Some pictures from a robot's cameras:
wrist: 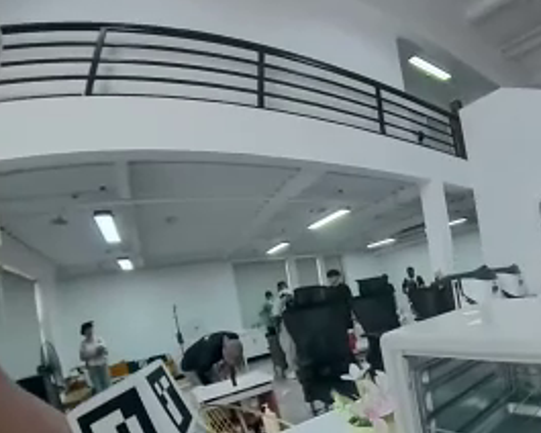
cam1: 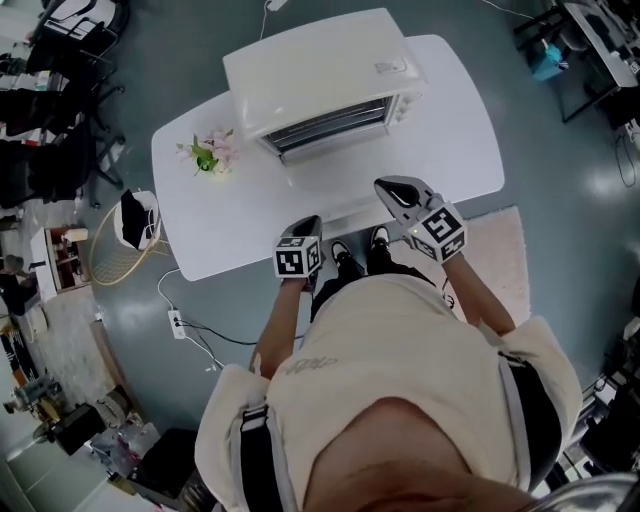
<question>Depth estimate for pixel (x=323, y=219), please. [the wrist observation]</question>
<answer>About 5.28 m</answer>
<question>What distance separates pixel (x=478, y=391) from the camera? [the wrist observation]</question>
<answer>About 0.33 m</answer>
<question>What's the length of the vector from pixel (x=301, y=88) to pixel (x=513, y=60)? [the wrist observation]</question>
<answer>About 5.88 m</answer>
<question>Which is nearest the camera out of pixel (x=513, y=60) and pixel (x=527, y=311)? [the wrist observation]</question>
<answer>Pixel (x=527, y=311)</answer>
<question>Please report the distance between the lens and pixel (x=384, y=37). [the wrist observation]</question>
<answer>About 4.37 m</answer>
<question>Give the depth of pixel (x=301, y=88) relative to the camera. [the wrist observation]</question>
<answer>About 3.54 m</answer>
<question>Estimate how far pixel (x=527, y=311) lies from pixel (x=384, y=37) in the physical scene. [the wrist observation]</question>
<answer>About 5.12 m</answer>
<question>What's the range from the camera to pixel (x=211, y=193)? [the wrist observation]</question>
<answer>About 4.22 m</answer>
